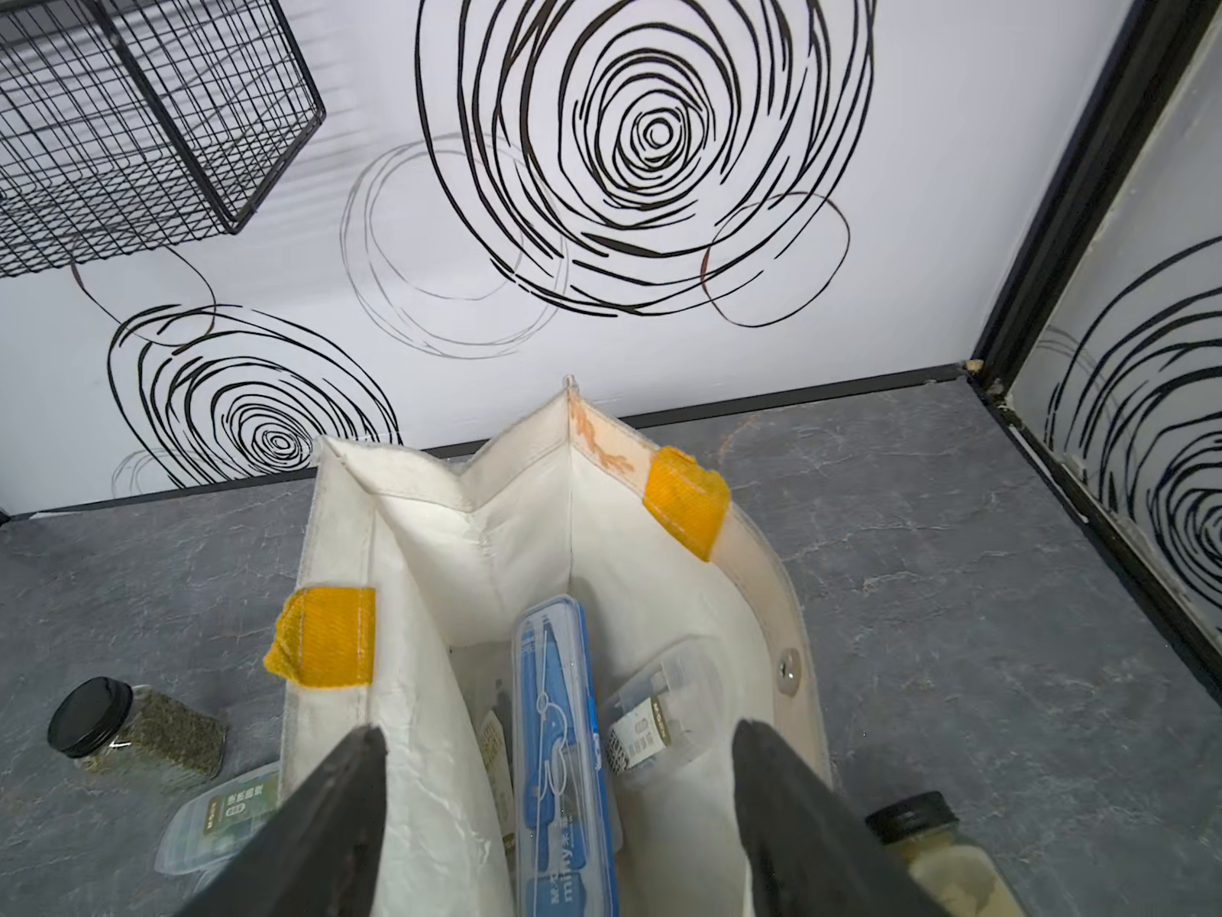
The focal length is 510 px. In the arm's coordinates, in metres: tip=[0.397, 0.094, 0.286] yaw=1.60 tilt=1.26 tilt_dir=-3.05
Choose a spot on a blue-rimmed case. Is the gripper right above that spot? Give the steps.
Blue-rimmed case: at (563, 826)
Going straight down, the gripper lands: below the picture
Offset right in the picture ≈ -0.037 m
Offset up in the picture ≈ 0.029 m
Picture right, in the arm's axes = (cos(yaw), sin(yaw)) = (cos(1.60), sin(1.60)) = (-0.029, 1.000)
Picture up, in the arm's axes = (-sin(yaw), cos(yaw)) = (-1.000, -0.029)
Move = offset right · picture right + offset up · picture up = -0.037 · (-0.029, 1.000) + 0.029 · (-1.000, -0.029) = (-0.028, -0.038) m
Goal = tip + move = (0.397, 0.094) + (-0.028, -0.038) = (0.369, 0.056) m
Length of the move = √((-0.028)² + (-0.038)²) = 0.047 m
Lined up (within 0.02 m)? 0.047 ≥ 0.02, so no
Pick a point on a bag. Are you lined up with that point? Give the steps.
Bag: at (578, 510)
Going straight down, the gripper lands: below the picture
Offset right in the picture ≈ -0.016 m
Offset up in the picture ≈ 0.160 m
Picture right, in the arm's axes = (cos(yaw), sin(yaw)) = (cos(1.60), sin(1.60)) = (-0.029, 1.000)
Picture up, in the arm's axes = (-sin(yaw), cos(yaw)) = (-1.000, -0.029)
Move = offset right · picture right + offset up · picture up = -0.016 · (-0.029, 1.000) + 0.160 · (-1.000, -0.029) = (-0.160, -0.021) m
Goal = tip + move = (0.397, 0.094) + (-0.160, -0.021) = (0.237, 0.073) m
Length of the move = √((-0.160)² + (-0.021)²) = 0.161 m
Lined up (within 0.02 m)? 0.161 ≥ 0.02, so no
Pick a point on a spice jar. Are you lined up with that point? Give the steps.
Spice jar: at (125, 730)
Going straight down, the gripper lands: below the picture
Offset right in the picture ≈ -0.323 m
Offset up in the picture ≈ 0.084 m
Picture right, in the arm's axes = (cos(yaw), sin(yaw)) = (cos(1.60), sin(1.60)) = (-0.029, 1.000)
Picture up, in the arm's axes = (-sin(yaw), cos(yaw)) = (-1.000, -0.029)
Move = offset right · picture right + offset up · picture up = -0.323 · (-0.029, 1.000) + 0.084 · (-1.000, -0.029) = (-0.075, -0.325) m
Goal = tip + move = (0.397, 0.094) + (-0.075, -0.325) = (0.322, -0.231) m
Length of the move = √((-0.075)² + (-0.325)²) = 0.334 m
Lined up (within 0.02 m)? 0.334 ≥ 0.02, so no
